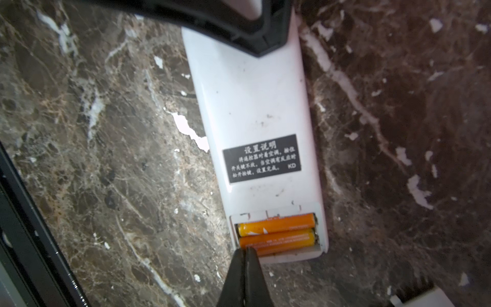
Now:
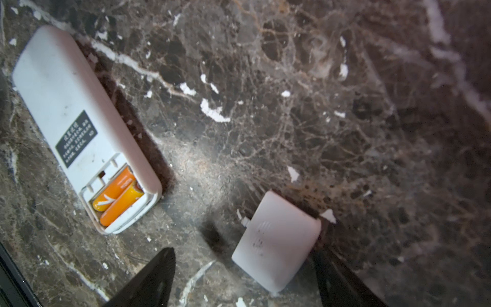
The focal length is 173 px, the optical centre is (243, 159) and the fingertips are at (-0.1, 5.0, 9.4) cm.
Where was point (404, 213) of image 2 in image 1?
out of view
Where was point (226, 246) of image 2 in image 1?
out of view
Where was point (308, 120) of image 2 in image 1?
out of view
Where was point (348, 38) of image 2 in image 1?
out of view
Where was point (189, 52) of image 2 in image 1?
[428, 119]
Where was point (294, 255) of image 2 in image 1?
out of view
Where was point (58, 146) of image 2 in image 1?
[229, 153]
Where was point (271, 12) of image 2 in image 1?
out of view
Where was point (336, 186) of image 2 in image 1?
out of view
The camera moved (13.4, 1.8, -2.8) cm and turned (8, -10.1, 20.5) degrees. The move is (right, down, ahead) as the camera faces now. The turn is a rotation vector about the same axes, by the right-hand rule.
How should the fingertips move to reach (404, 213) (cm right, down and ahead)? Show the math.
Match in image 1: out of view, so can't triangulate
Depth by eye ≈ 8.5 cm
Right of the camera = (x − centre x) × depth ÷ focal length = (404 − 243) × 8.5 ÷ 173 = 7.9 cm
Down from the camera = (y − centre y) × depth ÷ focal length = (213 − 159) × 8.5 ÷ 173 = 2.7 cm
Offset = (right, down, depth) − fingertips = (7.9, 2.7, 8.5) − (-0.1, 5.0, 9.4) = (8.0, -2.3, -0.9) cm
Would closing now pinch that exact spot? no
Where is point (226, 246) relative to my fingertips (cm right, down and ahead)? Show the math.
Match in image 1: out of view, so can't triangulate
Depth by eye ≈ 11.1 cm
Right of the camera ≈ -1.1 cm
Down from the camera ≈ 5.2 cm
Offset = (right, down, depth) − fingertips = (-1.1, 5.2, 11.1) − (-0.1, 5.0, 9.4) = (-1.0, 0.2, 1.7) cm
Would closing now pinch that exact spot? maybe
